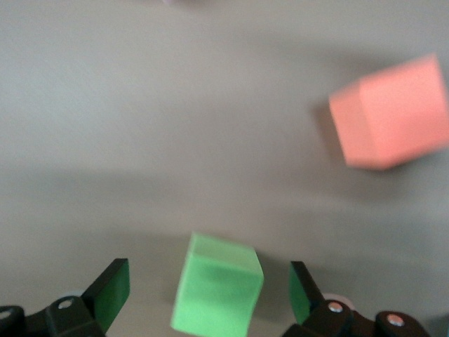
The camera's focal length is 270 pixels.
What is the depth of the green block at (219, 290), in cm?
20.2
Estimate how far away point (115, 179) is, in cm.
25.9
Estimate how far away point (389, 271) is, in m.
0.266
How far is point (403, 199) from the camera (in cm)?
26.2
